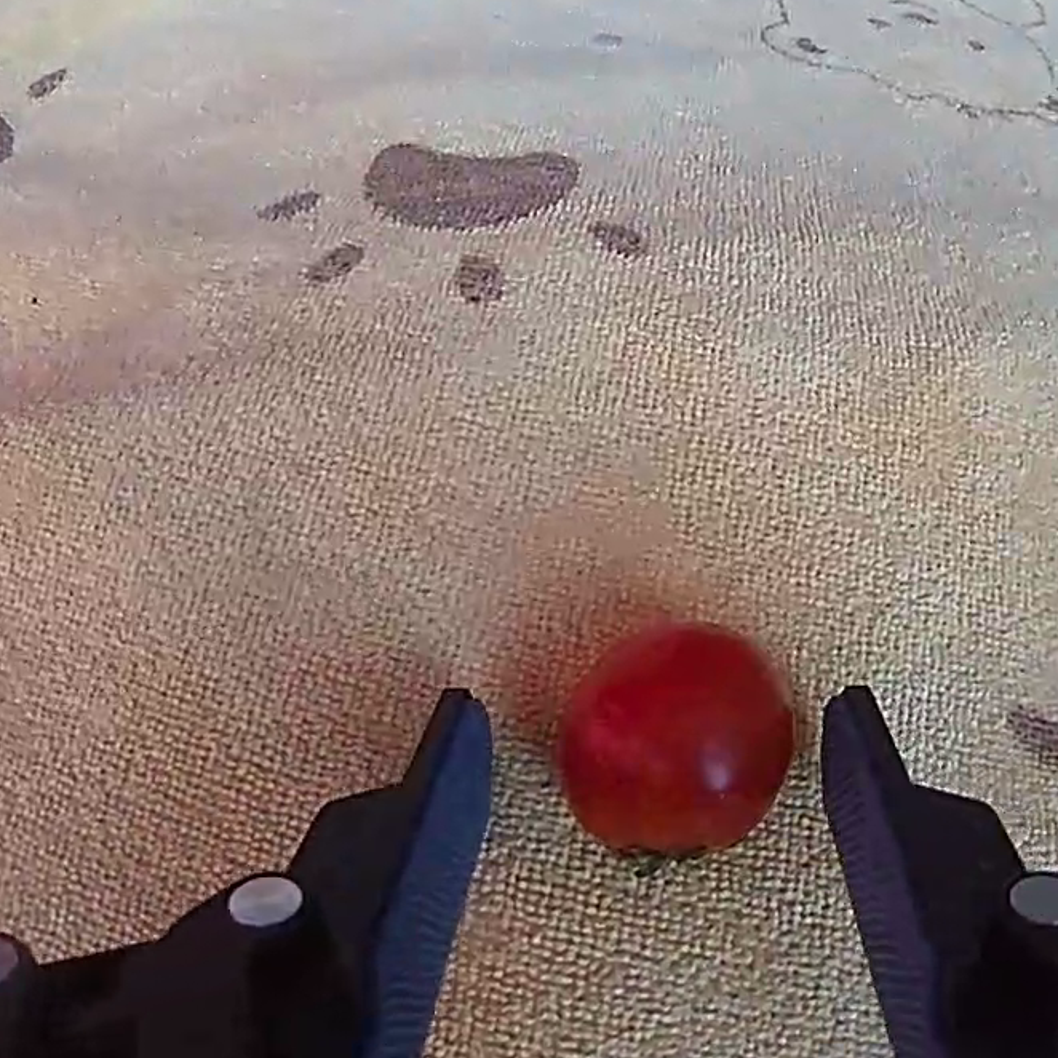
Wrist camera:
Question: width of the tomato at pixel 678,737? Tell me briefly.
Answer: 0.028 m wide.

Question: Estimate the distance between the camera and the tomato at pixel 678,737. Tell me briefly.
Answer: 0.109 m or so.

